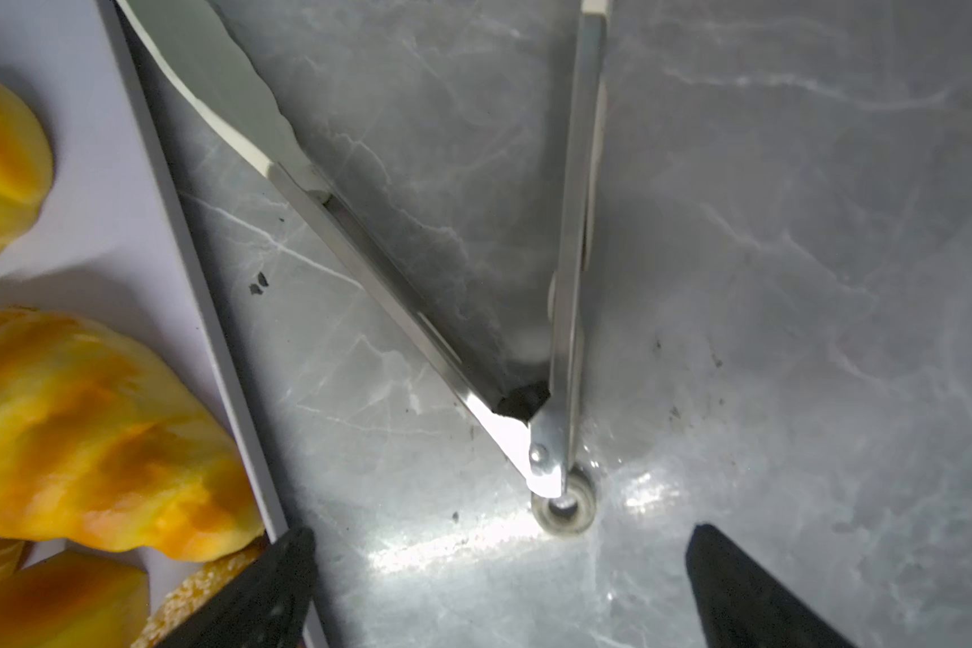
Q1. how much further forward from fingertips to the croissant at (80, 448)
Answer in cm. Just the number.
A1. 3.8

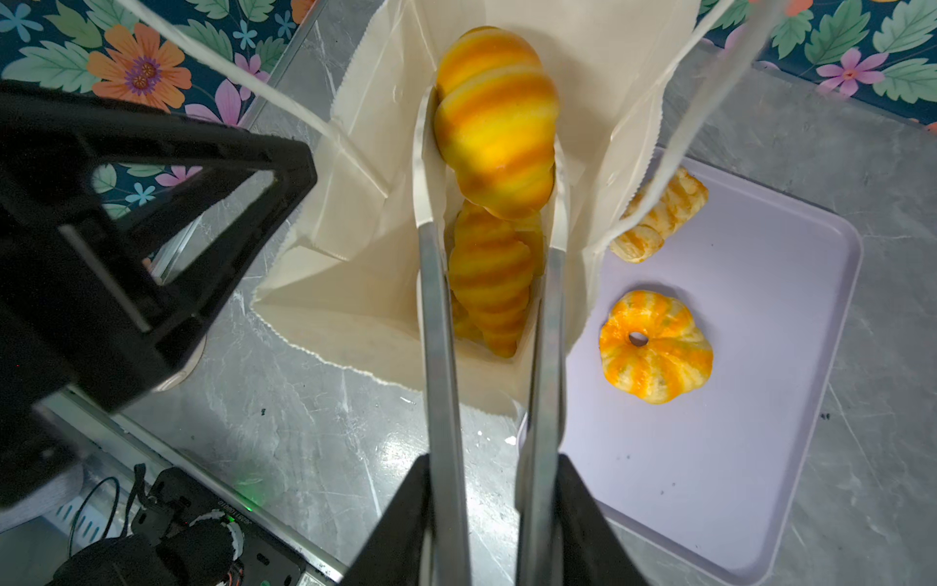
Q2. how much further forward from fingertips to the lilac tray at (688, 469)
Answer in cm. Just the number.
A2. 16.3

